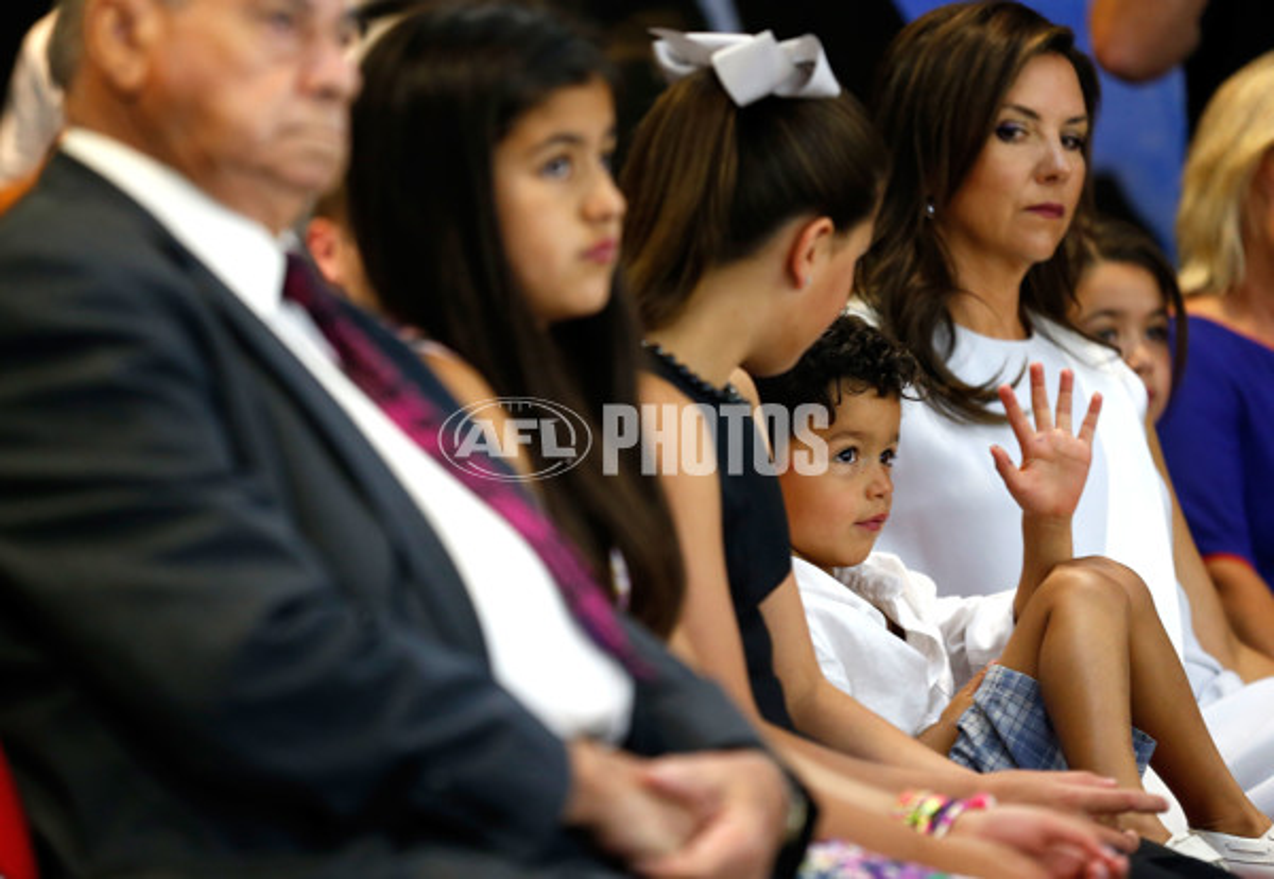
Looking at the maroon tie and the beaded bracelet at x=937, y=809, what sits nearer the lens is the maroon tie.
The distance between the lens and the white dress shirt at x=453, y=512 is 1.99 m.
